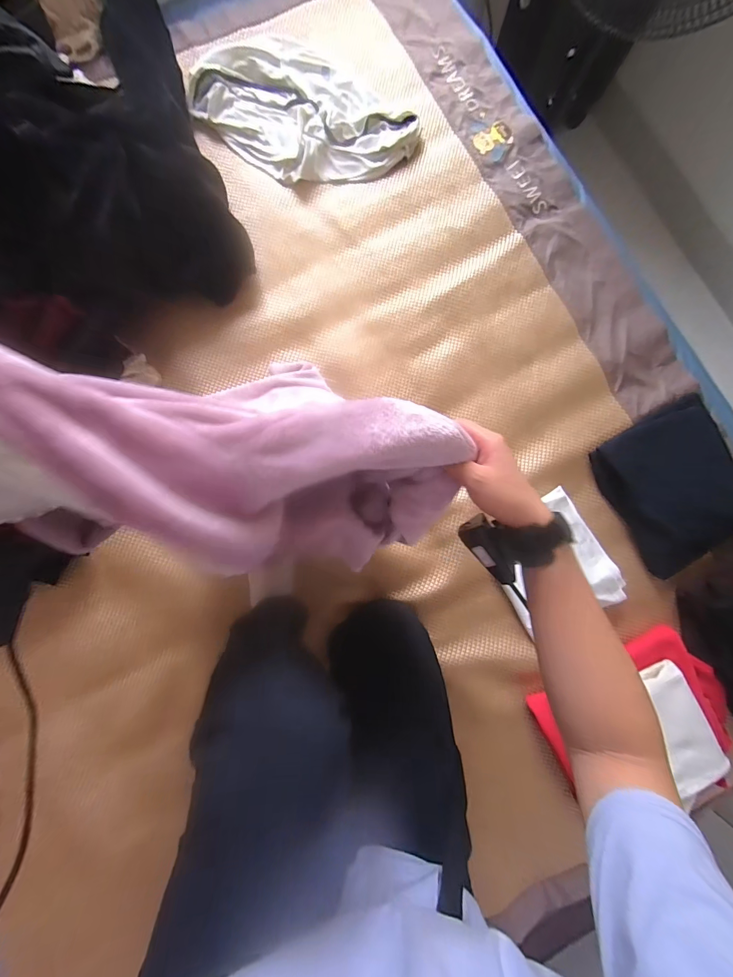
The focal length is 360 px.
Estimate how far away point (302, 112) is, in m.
0.636
